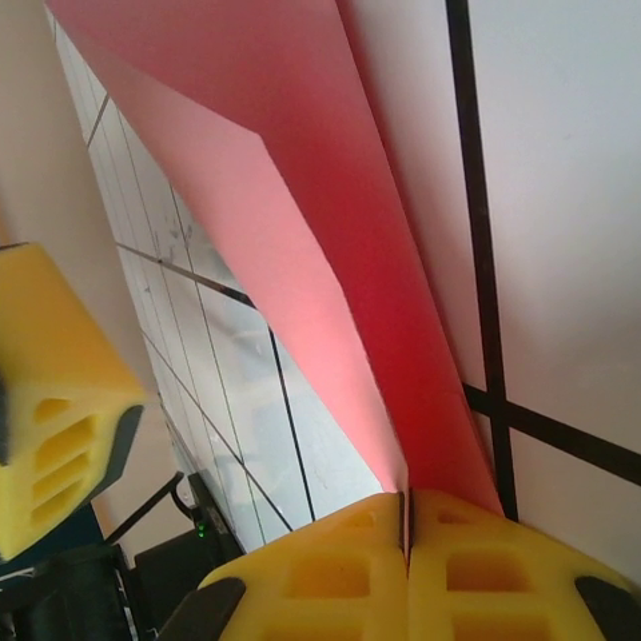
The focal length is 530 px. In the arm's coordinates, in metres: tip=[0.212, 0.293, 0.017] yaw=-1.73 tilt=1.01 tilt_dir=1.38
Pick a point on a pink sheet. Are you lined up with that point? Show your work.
Pink sheet: at (202, 74)
Where the gripper would land, going straight down: (442, 503)
Offset right in the image ~ -0.027 m
Offset up in the image ~ 0.073 m
Image right, in the arm's axes = (cos(yaw), sin(yaw)) = (cos(-1.73), sin(-1.73)) = (-0.159, -0.987)
Image up, in the arm's axes = (-sin(yaw), cos(yaw)) = (0.987, -0.159)
Move = offset right * image right + offset up * image up = -0.027 * (-0.159, -0.987) + 0.073 * (0.987, -0.159) = (0.076, 0.015) m
New position = tip + move = (0.212, 0.293) + (0.076, 0.015) = (0.288, 0.308) m
Distance to move = sqrt(0.076**2 + 0.015**2) = 0.077 m
Lined up (within 0.02 m)? 0.077 >= 0.02, so no
